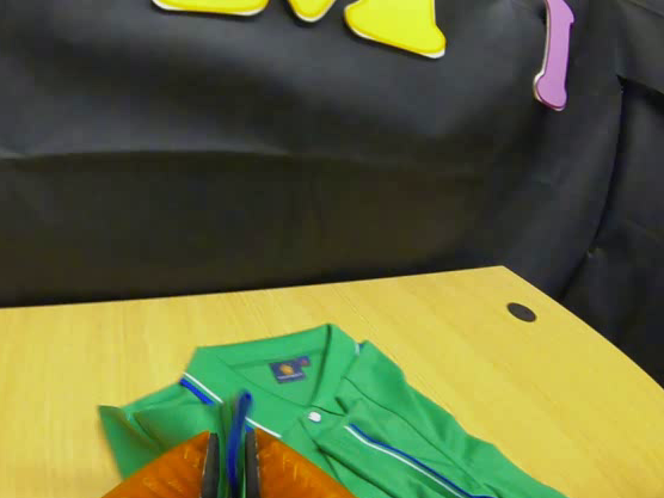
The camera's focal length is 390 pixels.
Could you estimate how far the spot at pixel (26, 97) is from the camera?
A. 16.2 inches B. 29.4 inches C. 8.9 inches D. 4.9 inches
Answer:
C
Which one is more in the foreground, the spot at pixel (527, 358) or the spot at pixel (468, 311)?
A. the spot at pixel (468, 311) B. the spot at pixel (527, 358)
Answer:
B
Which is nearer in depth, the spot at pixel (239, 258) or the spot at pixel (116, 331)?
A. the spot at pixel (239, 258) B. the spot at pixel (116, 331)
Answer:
B
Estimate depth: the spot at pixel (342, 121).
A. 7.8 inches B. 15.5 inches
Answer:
B
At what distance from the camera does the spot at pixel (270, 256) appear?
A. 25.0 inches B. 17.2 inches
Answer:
B
